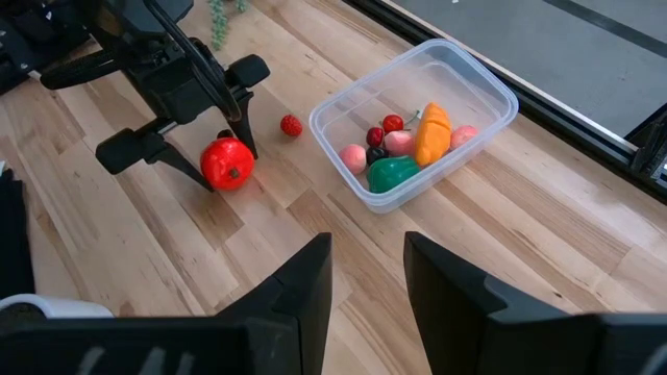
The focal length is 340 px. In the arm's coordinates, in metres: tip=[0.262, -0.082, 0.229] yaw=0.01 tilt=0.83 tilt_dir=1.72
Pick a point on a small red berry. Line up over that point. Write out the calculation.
Small red berry: at (290, 124)
Going straight down, the gripper lands at: (390, 317)
Error right in the image ≈ -0.107 m
Error up in the image ≈ 0.218 m
Image right, in the arm's axes = (cos(yaw), sin(yaw)) = (cos(0.01), sin(0.01)) = (1.000, 0.010)
Image up, in the arm's axes = (-sin(yaw), cos(yaw)) = (-0.010, 1.000)
Move = error right × image right + error up × image up = -0.107 × (1.000, 0.010) + 0.218 × (-0.010, 1.000) = (-0.109, 0.217) m
New position = tip + move = (0.262, -0.082) + (-0.109, 0.217) = (0.153, 0.135) m
Length of the move = √((-0.109)² + 0.217²) = 0.243 m
Lined up before moving (within 0.02 m)? 0.243 ≥ 0.02, so no
